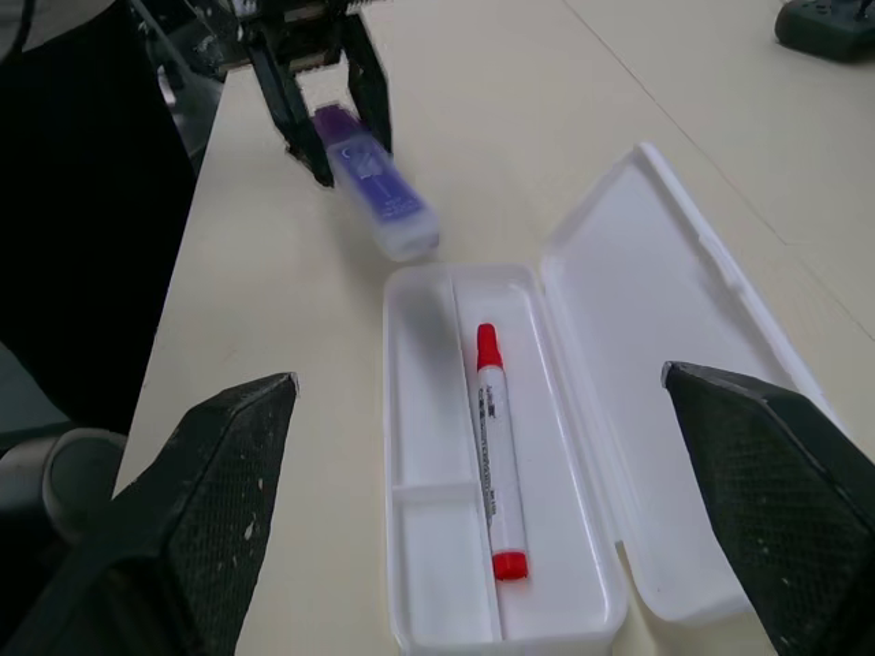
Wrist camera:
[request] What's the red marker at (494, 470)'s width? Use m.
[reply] About 0.015 metres.
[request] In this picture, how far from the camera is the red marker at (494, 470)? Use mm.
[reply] About 229 millimetres.
